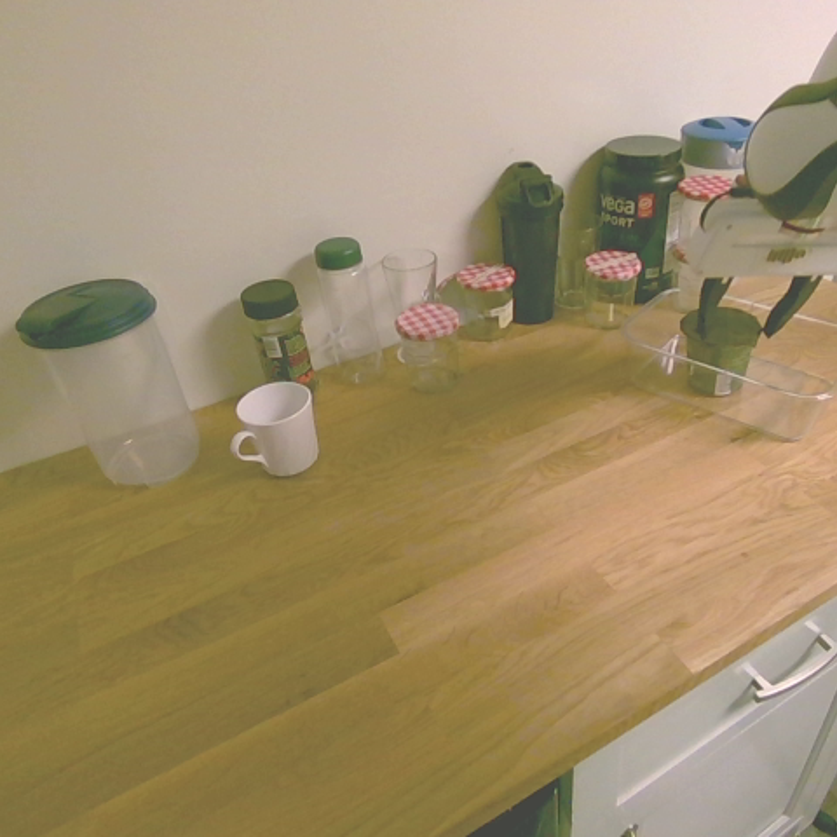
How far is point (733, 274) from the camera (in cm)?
72.4
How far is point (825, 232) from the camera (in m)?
0.698
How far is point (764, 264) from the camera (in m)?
0.718
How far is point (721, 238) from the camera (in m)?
0.683
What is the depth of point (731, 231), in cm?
67.9
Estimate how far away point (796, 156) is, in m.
0.508
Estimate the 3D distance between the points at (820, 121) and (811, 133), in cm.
0.9
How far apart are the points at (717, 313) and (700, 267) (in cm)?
8.4
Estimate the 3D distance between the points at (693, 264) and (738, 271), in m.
0.052
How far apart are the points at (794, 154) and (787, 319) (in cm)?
32.5
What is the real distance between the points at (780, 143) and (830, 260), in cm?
25.9
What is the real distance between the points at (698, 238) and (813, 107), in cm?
21.0
